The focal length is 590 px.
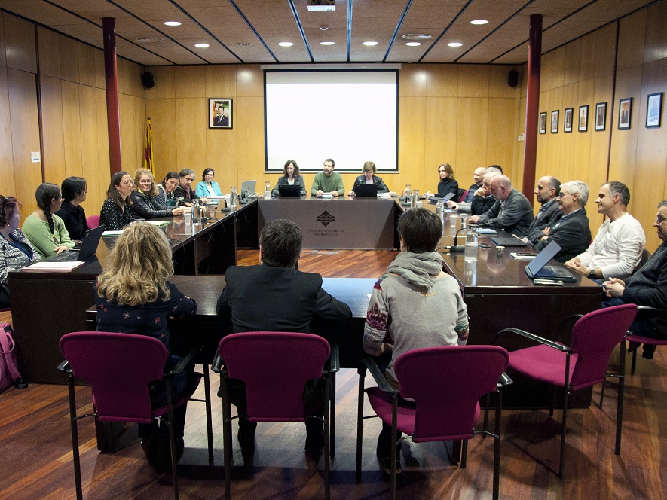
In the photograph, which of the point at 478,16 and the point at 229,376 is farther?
the point at 478,16

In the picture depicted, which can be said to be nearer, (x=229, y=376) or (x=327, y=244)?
(x=229, y=376)

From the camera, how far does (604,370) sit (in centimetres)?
265

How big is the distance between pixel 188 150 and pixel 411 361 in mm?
9705

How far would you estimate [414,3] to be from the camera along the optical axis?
6094 millimetres

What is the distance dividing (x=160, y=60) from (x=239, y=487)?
8948mm

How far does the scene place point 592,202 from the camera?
763cm

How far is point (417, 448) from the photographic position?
280 centimetres

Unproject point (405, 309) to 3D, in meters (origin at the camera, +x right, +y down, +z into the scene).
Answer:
(0.28, 0.23, 2.27)

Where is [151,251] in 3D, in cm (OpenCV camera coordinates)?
(-75, 1, 240)

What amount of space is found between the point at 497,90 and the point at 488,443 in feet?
29.2

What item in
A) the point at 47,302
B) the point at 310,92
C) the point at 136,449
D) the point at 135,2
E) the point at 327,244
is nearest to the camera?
the point at 136,449

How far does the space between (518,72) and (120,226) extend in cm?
808

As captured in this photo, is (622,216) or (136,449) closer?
(136,449)

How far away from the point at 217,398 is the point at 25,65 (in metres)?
5.58

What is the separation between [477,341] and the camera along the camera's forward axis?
3033 millimetres

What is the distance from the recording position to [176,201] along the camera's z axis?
21.6 ft

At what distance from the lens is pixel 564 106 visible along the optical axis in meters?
8.54

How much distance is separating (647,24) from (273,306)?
582 cm

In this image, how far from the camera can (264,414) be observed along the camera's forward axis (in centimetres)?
222

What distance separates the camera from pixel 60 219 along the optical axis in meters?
4.45

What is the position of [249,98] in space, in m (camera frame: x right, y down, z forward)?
(-1.53, -2.76, 10.66)

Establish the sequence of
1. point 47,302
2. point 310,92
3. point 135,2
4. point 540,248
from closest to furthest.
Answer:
point 47,302 → point 540,248 → point 135,2 → point 310,92
